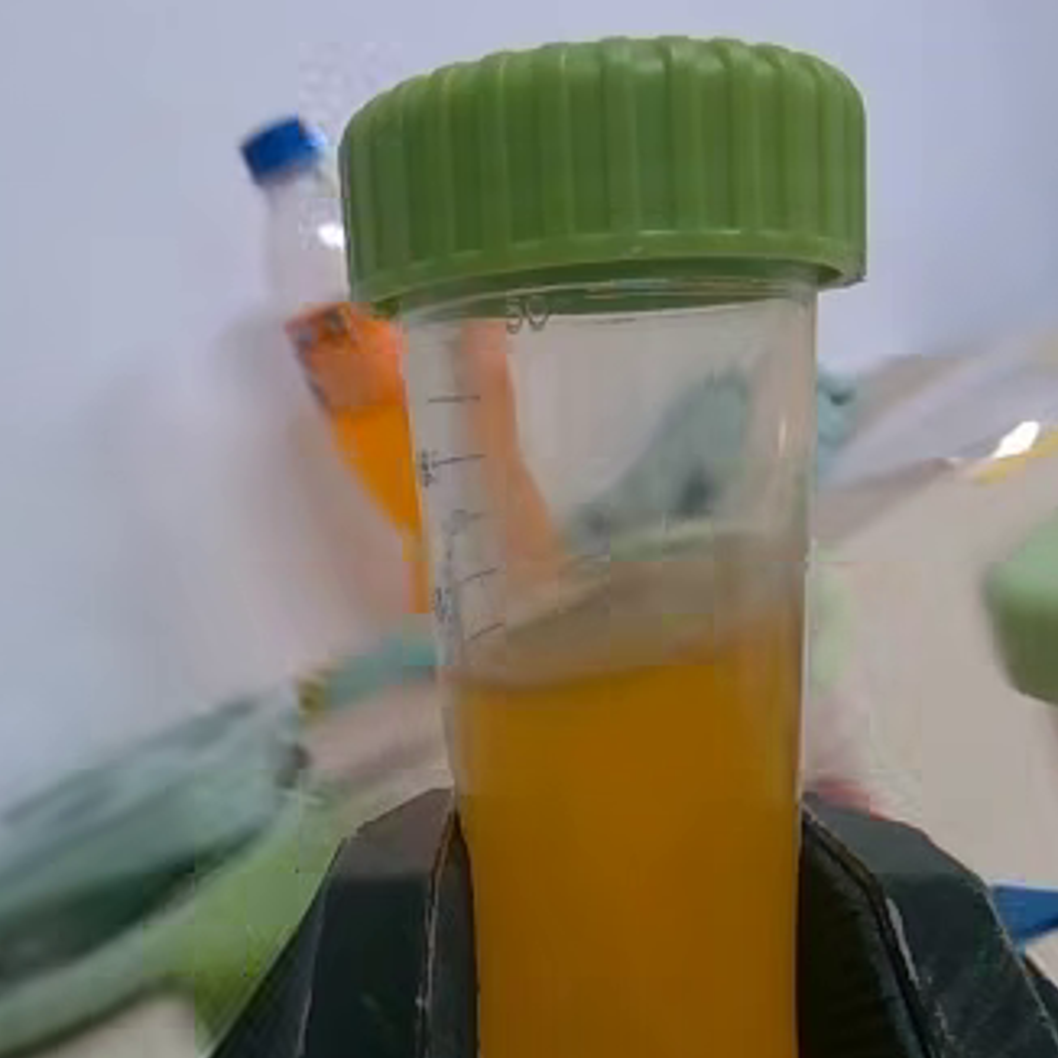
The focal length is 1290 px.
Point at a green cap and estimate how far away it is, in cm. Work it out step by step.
Pixel: (660, 157)
Endpoints: (345, 184), (861, 153)
Apparent span = √((861 - 345)² + (184 - 153)²) = 517 px
Physical span ≈ 3.1 cm
Depth = focal length · physical span / apparent span = 1290 · 3.1 / 517 = 7.7 cm
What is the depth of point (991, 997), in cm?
6.8
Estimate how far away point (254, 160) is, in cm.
54.7
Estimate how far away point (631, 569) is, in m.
0.079
